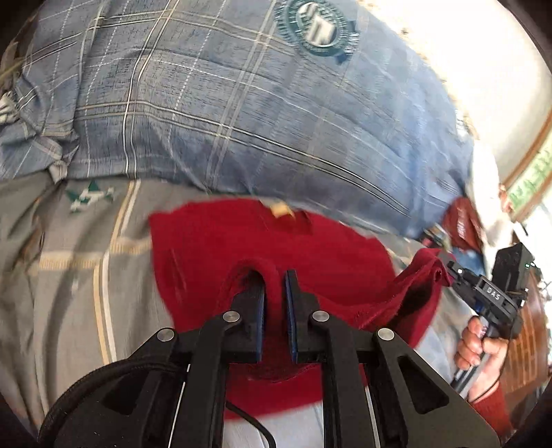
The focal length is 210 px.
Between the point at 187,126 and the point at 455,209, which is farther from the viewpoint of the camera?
the point at 455,209

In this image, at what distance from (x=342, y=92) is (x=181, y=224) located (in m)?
0.337

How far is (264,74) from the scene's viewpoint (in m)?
0.258

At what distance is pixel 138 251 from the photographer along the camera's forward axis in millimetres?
194

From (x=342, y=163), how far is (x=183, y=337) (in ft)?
1.287

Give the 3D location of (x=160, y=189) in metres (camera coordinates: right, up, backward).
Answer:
(-0.156, 0.051, -0.261)

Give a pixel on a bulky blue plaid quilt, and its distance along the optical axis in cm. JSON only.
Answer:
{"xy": [241, 103], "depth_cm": 27.2}

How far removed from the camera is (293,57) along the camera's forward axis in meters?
0.252

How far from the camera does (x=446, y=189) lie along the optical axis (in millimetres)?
549

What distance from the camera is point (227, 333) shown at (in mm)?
65

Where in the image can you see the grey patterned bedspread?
[69, 275]

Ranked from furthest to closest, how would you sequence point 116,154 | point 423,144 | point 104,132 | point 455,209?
point 455,209 > point 423,144 > point 116,154 > point 104,132

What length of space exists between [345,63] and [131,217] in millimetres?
411

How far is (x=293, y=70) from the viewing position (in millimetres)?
265

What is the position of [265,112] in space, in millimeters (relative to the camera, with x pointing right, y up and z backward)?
(-12, 174, -290)

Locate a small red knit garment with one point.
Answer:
(214,241)

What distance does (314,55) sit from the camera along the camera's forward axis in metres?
0.257

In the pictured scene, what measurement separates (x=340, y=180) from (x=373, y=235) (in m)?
0.167

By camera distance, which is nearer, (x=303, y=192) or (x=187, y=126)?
(x=187, y=126)

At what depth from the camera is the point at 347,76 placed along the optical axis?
11.53 inches
